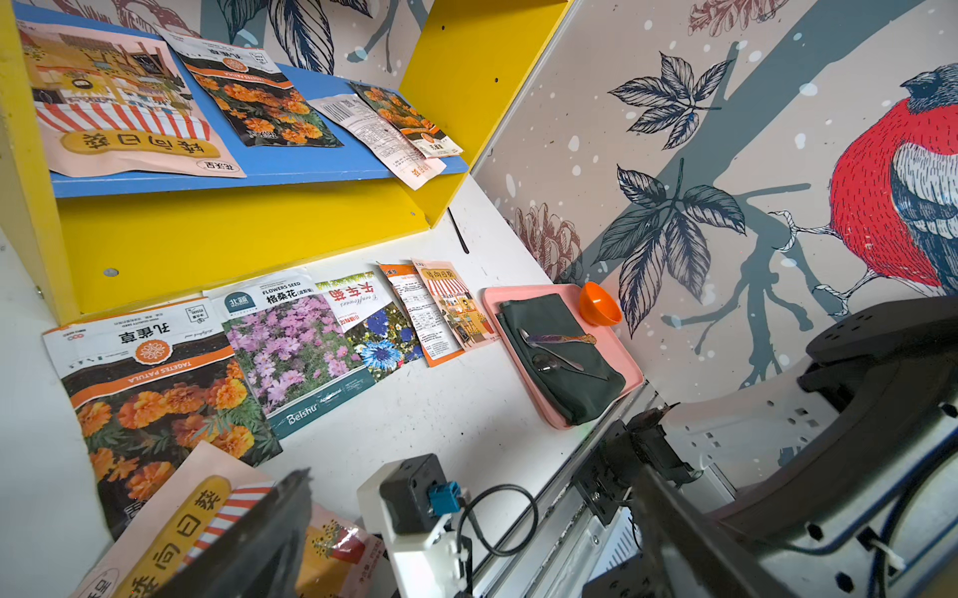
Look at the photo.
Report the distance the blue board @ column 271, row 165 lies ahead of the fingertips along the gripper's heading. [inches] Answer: 10.7 inches
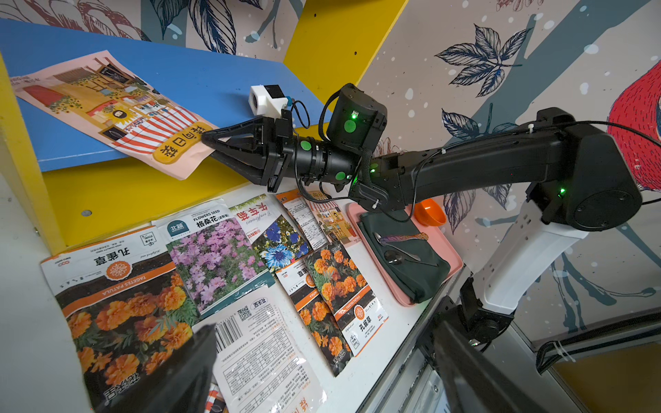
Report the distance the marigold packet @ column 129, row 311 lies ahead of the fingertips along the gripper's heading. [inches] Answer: 4.9 inches
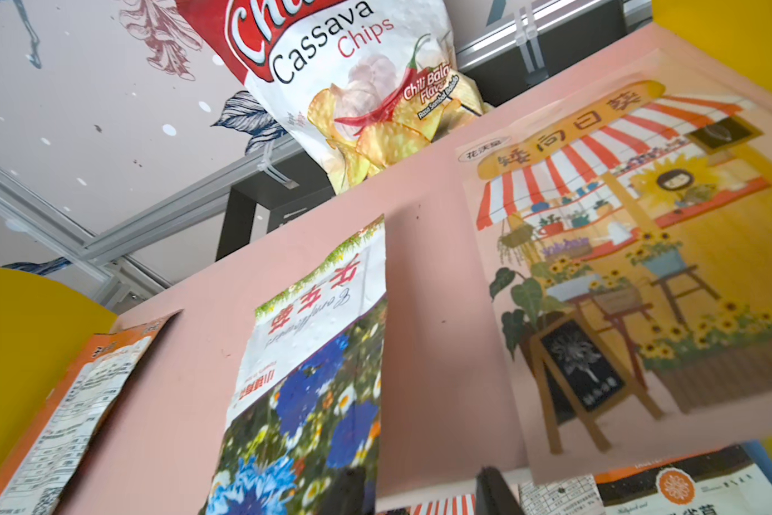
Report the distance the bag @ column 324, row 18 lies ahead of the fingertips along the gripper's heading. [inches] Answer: 9.6 inches
